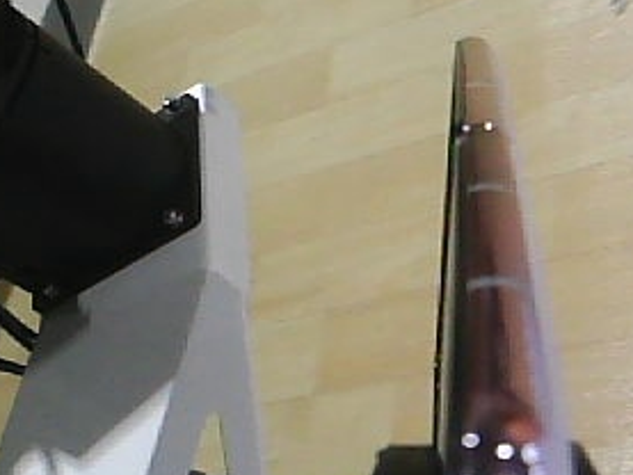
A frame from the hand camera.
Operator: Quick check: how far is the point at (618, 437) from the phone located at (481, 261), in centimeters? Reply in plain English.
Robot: As the crow flies, the point at (618, 437) to the phone located at (481, 261) is 108 cm.
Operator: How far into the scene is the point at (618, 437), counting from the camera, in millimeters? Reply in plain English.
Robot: The range from the camera to the point at (618, 437) is 1112 mm.
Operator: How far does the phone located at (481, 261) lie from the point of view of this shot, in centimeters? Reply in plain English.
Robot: The phone located at (481, 261) is at a depth of 9 cm.
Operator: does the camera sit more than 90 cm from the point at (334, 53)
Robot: Yes
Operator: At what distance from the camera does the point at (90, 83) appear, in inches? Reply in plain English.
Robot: Measured from the camera, the point at (90, 83) is 21 in away.
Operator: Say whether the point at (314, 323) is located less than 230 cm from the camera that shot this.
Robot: Yes
